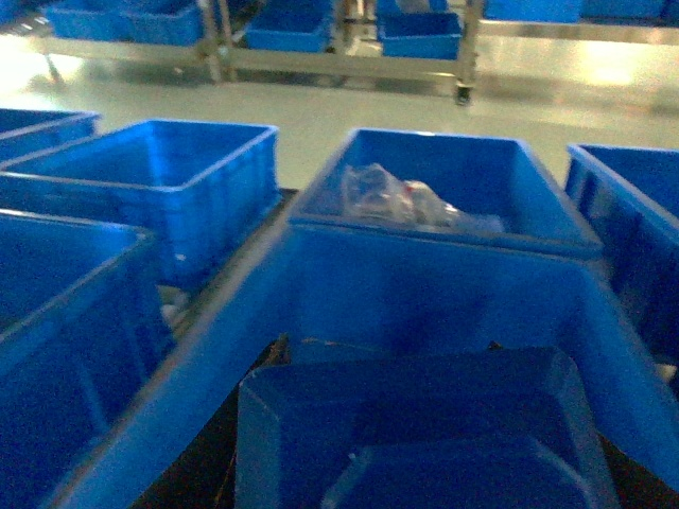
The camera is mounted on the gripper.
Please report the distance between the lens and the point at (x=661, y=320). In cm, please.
Approximately 50.2 centimeters.
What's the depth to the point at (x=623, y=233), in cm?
Approximately 59.7 centimeters.
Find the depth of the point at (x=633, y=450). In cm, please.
Approximately 29.0 centimeters.
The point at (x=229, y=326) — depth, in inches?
Approximately 13.1 inches.
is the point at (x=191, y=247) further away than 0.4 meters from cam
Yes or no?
Yes.
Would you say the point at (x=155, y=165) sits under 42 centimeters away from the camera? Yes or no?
No.
